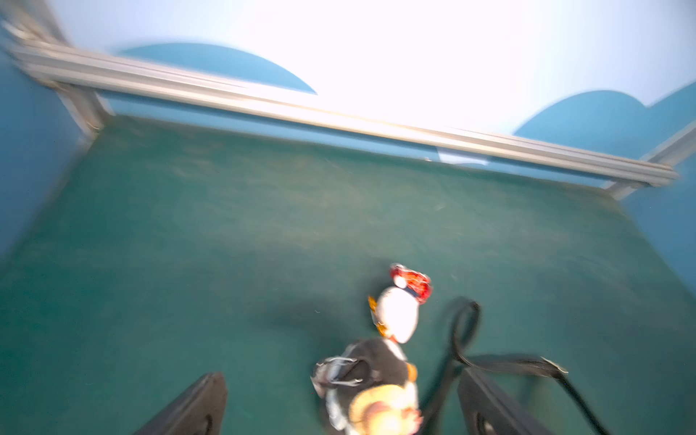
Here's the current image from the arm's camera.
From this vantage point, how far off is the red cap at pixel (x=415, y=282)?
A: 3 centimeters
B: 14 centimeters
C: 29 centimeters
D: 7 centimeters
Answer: C
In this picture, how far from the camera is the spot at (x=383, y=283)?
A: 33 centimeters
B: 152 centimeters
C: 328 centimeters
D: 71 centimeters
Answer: A
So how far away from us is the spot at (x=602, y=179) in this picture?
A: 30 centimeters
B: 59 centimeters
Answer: B
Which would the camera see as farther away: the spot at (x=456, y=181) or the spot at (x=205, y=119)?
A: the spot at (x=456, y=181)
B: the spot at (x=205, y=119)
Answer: A
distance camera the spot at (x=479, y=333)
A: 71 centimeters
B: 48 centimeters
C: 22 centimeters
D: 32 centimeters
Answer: D
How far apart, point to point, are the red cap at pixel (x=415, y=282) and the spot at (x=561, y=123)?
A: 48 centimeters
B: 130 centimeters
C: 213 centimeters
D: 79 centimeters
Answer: A
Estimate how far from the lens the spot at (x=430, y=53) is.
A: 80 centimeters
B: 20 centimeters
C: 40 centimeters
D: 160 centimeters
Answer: C
